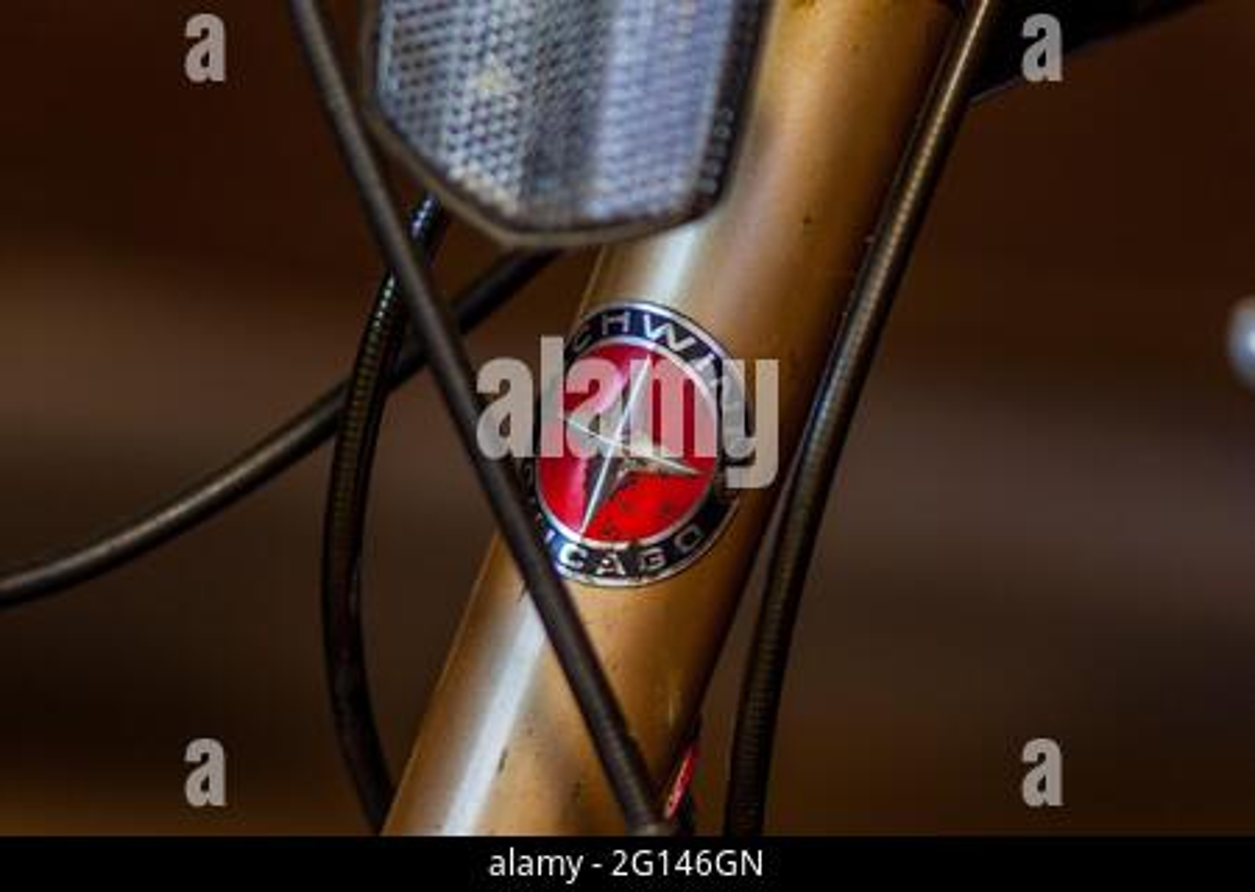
Which is nearest the camera out of the surface at (x=665, y=149) and the brake cable seen at (x=355, y=522)?
Options: the surface at (x=665, y=149) | the brake cable seen at (x=355, y=522)
-> the surface at (x=665, y=149)
Along the viewing direction, how far away is the red emblem center seen at (x=631, y=450)?
Options: 375 millimeters | 606 millimeters
-> 375 millimeters
Say how far the red emblem center seen at (x=631, y=450) is from the brake cable seen at (x=355, y=522).
Options: 88 millimeters | 61 millimeters
-> 61 millimeters
Give the 3D distance separating the round emblem seen at (x=634, y=447) and the surface at (x=665, y=149).
Options: 364 millimeters | 123 millimeters | 72 millimeters | 212 millimeters
-> 72 millimeters
